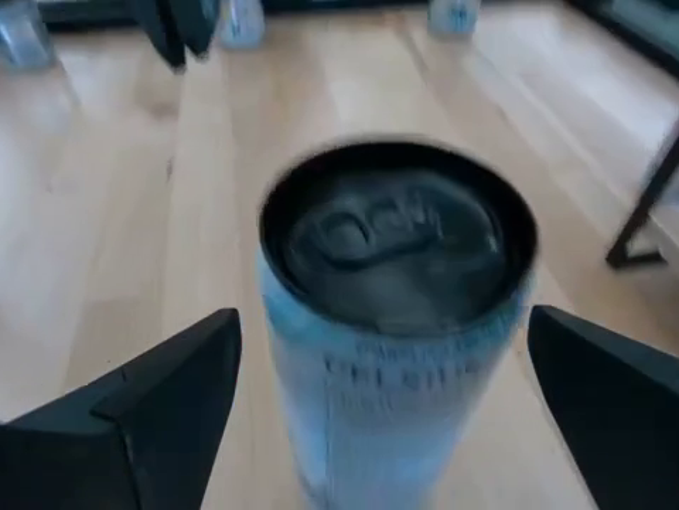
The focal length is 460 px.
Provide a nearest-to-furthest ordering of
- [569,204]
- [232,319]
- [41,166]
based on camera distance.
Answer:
[232,319] → [569,204] → [41,166]

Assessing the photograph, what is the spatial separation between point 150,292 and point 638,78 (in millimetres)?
496

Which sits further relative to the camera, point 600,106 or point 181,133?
point 600,106

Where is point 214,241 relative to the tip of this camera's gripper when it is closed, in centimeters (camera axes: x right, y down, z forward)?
(-9.3, -2.8, 19.6)

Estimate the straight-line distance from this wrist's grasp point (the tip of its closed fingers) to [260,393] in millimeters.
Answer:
142

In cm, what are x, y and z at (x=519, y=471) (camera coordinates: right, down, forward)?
(8.2, 9.8, 20.8)

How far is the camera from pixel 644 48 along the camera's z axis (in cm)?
49.1

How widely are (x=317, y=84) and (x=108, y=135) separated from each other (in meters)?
0.198

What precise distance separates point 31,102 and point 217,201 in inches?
9.73

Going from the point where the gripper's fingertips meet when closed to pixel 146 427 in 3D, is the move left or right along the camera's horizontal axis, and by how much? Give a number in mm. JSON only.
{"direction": "left", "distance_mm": 38}

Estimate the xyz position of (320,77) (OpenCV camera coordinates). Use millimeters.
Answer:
(-19, -178, 461)

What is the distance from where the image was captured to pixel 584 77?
18.27 inches

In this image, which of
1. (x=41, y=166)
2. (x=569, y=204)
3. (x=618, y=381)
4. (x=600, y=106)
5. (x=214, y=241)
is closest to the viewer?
(x=618, y=381)

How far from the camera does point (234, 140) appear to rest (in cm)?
38.4

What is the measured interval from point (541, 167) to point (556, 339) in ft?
0.994

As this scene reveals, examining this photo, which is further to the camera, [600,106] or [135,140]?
[600,106]

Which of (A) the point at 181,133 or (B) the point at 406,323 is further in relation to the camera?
(A) the point at 181,133

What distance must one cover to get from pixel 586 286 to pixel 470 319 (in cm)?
23.8

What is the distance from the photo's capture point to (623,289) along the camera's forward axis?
0.279m

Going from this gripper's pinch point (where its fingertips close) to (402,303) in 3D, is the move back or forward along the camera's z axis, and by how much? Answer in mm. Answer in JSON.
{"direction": "back", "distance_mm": 28}

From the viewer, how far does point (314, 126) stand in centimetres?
40.0

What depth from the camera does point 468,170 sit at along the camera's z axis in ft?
0.320

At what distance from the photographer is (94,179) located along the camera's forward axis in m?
0.350

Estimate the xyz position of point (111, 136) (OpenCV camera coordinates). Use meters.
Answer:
(-0.195, -0.101, 0.389)

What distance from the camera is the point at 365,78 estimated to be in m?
0.459

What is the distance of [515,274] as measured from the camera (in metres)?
0.084

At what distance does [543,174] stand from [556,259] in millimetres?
90
